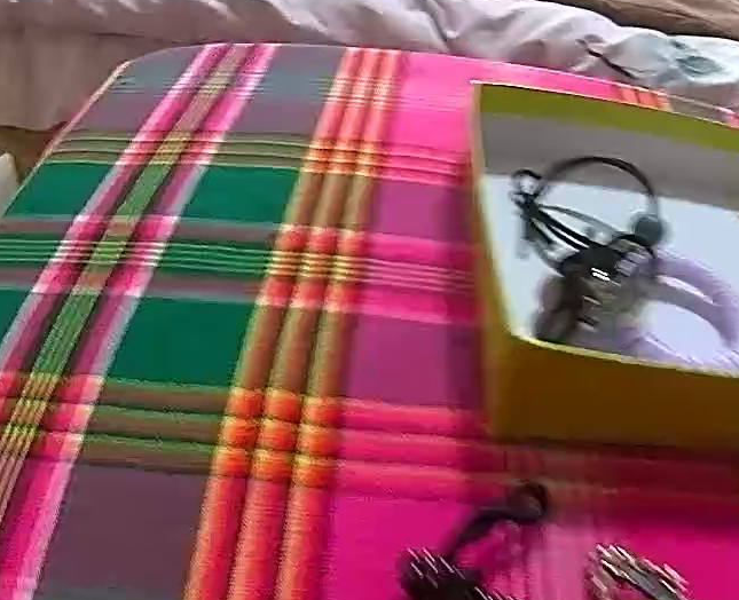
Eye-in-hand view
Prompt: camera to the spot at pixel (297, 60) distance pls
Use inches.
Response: 13.9

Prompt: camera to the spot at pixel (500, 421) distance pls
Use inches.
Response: 6.7

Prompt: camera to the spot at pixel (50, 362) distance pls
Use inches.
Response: 7.4

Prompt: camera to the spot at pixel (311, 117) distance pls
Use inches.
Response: 11.9

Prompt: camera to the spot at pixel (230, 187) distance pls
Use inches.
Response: 10.1

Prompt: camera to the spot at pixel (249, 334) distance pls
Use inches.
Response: 7.8

